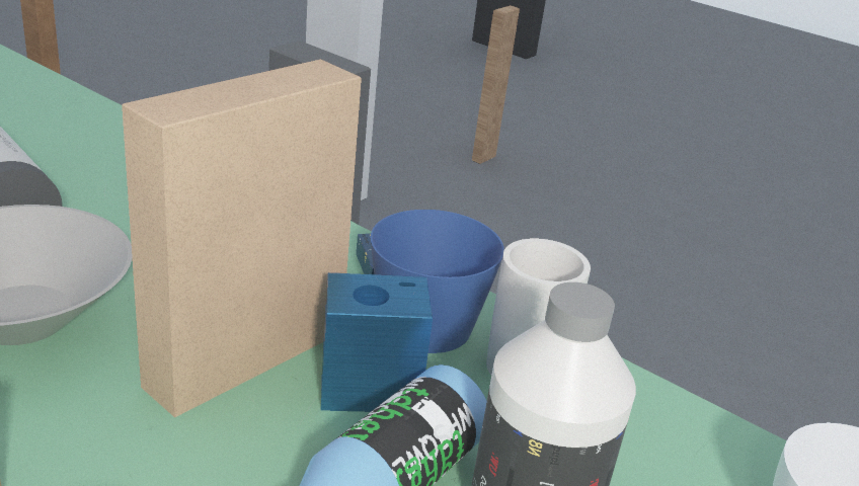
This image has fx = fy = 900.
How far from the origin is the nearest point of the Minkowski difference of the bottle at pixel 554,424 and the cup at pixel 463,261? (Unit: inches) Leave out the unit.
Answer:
4.0
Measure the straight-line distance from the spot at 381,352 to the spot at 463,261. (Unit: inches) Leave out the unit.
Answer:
5.4
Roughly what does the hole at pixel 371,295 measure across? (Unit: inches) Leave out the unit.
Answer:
0.9
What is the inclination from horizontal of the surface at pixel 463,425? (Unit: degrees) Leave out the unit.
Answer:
58
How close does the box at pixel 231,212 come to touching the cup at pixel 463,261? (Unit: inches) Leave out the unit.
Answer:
0.6
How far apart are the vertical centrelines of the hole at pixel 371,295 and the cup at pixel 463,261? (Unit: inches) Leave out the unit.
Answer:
3.4
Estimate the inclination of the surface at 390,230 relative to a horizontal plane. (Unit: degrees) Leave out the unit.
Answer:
81
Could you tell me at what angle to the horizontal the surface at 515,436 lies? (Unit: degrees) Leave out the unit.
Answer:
90
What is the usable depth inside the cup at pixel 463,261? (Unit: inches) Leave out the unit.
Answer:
2.4
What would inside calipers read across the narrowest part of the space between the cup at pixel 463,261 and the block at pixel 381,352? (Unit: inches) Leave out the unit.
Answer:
0.2
